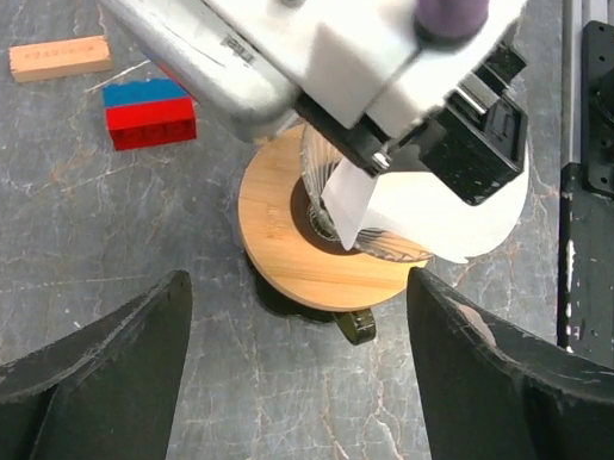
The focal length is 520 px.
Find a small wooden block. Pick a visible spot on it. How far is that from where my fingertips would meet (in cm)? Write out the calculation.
Where the fingertips would meet: pixel (297, 281), depth ≈ 14.9 cm
Small wooden block: pixel (55, 60), depth ≈ 40.6 cm
Forward = object depth - fingertip depth = 40.6 - 14.9 = 25.7 cm
Right of the fingertips ≈ -19.5 cm
Down from the fingertips ≈ -14.3 cm
Straight-line distance = √(forward² + right² + down²) = √(25.7² + (-19.5)² + (-14.3)²) = 35.3 cm
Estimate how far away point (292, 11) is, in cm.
8.1
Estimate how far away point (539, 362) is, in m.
0.08
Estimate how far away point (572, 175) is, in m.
0.46
